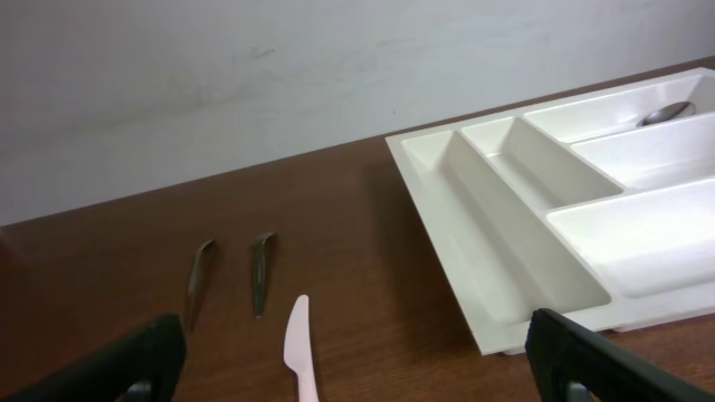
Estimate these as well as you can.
Only counting the approach direction, the pale plastic knife located at x=296, y=347 is forward of the fingertip plane by one hundred thirty-nine millimetres.
Aligning the claw with the pale plastic knife located at x=296, y=347 in the tool frame takes fifty millimetres left and one hundred sixty-one millimetres down.
